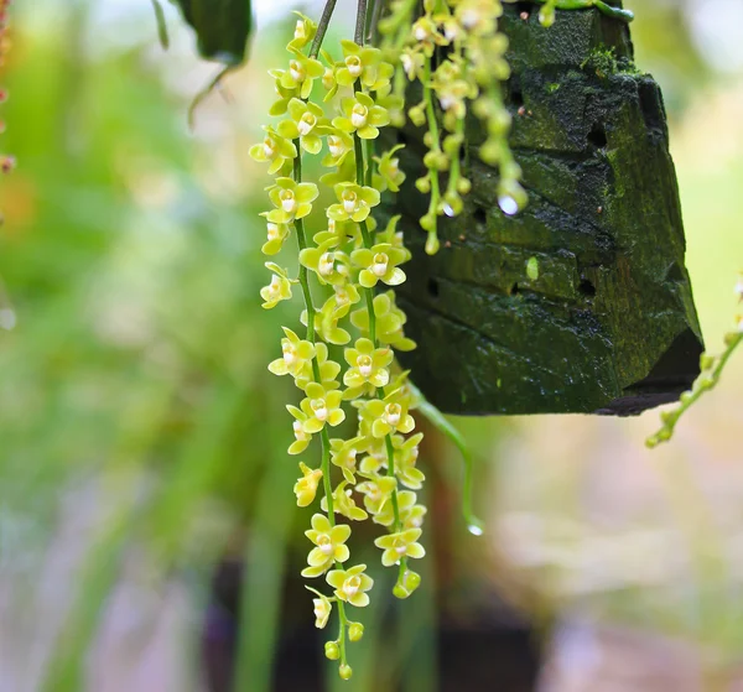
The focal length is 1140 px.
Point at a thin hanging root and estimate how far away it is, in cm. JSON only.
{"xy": [463, 451], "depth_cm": 33.4}
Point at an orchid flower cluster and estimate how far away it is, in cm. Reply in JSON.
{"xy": [344, 307], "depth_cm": 29.0}
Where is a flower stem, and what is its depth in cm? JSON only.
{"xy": [318, 379], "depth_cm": 28.6}
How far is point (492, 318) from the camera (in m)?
0.325
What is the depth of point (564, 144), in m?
0.301
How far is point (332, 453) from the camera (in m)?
0.291
